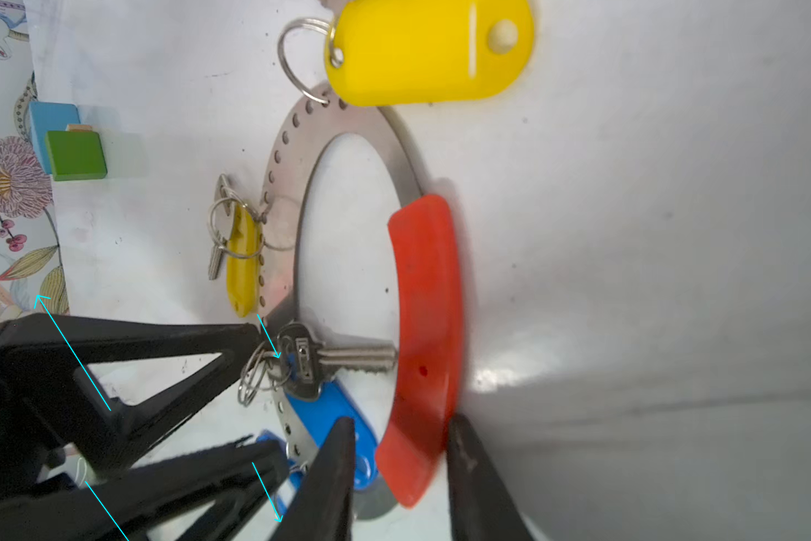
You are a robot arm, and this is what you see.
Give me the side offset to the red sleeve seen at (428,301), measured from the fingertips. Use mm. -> Roughly 9mm right.
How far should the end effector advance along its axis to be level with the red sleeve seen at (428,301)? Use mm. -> About 11mm along the axis.
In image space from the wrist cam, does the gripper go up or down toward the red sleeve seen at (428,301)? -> Looks like up.
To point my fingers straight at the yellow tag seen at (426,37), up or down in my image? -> Move up in the image.
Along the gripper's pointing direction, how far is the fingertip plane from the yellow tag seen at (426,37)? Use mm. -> About 24mm, forward only.
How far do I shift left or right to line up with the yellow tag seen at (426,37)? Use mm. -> Roughly 7mm right for the yellow tag seen at (426,37).
